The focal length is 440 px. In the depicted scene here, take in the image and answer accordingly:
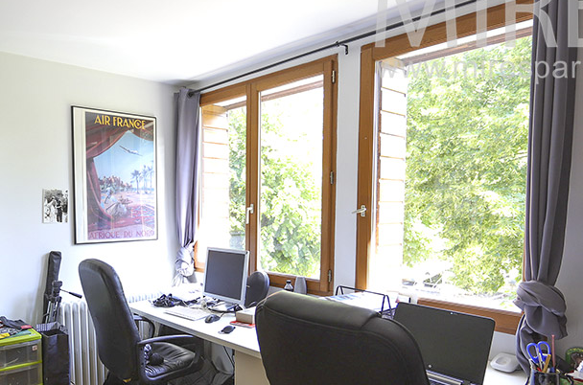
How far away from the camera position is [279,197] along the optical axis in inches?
130

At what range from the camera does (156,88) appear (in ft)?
12.4

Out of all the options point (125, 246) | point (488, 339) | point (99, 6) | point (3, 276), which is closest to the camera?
point (488, 339)

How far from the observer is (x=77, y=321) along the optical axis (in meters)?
2.92

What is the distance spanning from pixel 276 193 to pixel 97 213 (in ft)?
4.58

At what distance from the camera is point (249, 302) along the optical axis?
2913 mm

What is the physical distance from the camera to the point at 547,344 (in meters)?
1.93

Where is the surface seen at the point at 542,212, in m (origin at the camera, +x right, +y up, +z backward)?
(1.04, -0.10, -2.06)

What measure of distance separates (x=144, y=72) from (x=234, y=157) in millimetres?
982

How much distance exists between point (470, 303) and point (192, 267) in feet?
7.25

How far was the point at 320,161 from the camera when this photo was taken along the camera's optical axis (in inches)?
120

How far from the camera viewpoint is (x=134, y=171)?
3.52 m

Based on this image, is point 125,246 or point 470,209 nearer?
point 470,209

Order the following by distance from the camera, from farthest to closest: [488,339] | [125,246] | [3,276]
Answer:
[125,246] > [3,276] > [488,339]

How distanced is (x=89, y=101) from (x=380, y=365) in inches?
122

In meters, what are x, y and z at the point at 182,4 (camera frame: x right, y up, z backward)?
(-0.59, 0.99, -2.38)

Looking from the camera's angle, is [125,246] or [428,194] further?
[125,246]

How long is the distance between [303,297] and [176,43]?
2.32 metres

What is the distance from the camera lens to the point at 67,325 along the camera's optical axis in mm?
2863

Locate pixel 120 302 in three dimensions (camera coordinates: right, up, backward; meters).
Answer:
(-0.90, -0.57, -2.18)

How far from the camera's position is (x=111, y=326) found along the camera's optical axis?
7.35ft

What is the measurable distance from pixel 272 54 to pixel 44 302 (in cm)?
241

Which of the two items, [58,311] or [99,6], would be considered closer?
[99,6]
